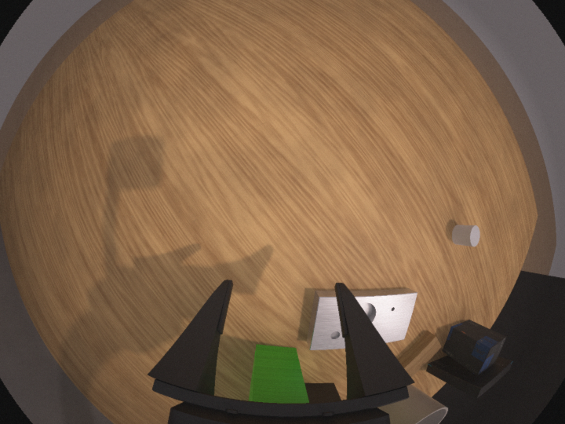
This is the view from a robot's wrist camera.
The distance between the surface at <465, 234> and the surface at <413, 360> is 15.5cm.
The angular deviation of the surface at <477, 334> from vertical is 0°.
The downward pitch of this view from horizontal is 86°.
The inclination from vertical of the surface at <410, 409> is 9°.
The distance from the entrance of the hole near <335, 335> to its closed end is 0.3cm.
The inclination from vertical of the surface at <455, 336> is 0°.
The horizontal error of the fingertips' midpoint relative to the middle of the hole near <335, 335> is 8.3cm.
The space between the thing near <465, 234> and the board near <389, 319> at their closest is 8.4cm.
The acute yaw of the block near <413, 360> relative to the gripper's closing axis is 42°.
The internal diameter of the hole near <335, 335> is 0.9cm.
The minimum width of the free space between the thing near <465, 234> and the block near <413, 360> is 11.1cm.
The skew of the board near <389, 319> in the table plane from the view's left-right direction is 6°.
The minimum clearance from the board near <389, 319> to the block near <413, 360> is 4.1cm.
